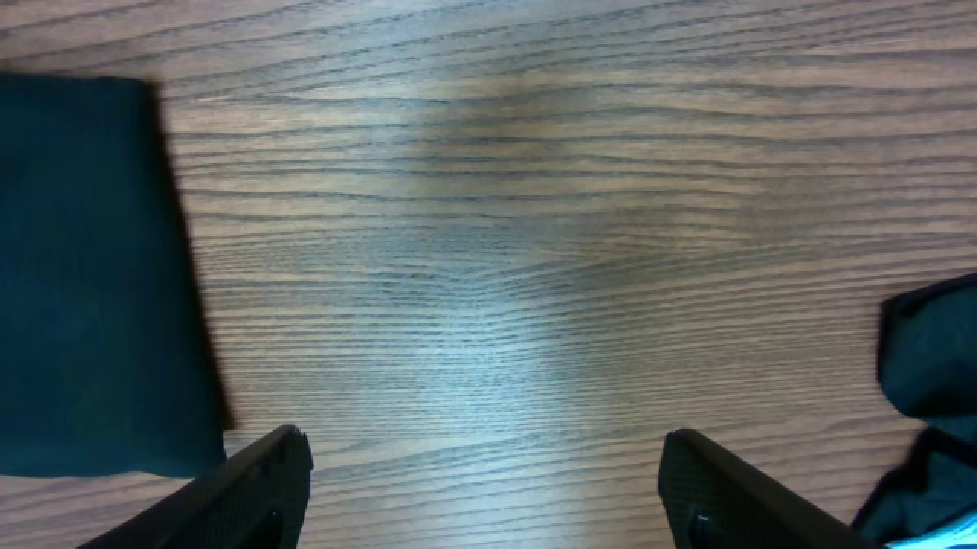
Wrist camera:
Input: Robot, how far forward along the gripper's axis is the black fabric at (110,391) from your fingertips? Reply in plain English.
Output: Projected onto the approach axis, the distance from the fingertips to the black fabric at (110,391) comes to 10.2 centimetres.
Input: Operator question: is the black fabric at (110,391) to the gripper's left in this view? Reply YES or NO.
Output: YES
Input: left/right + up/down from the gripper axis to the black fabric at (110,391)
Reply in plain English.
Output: In the end effector's frame, pointing the fingers straight at the black fabric at (110,391) calls for a shift of 16.5 centimetres left and 6.6 centimetres down.
